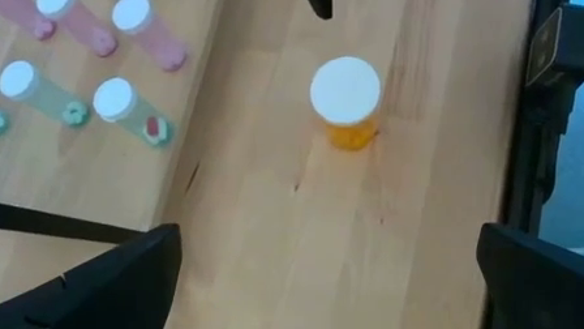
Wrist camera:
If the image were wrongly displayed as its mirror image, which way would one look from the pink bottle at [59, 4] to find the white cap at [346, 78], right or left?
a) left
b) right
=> a
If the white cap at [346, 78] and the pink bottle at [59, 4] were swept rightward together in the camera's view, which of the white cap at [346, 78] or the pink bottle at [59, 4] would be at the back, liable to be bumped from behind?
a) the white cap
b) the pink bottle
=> b
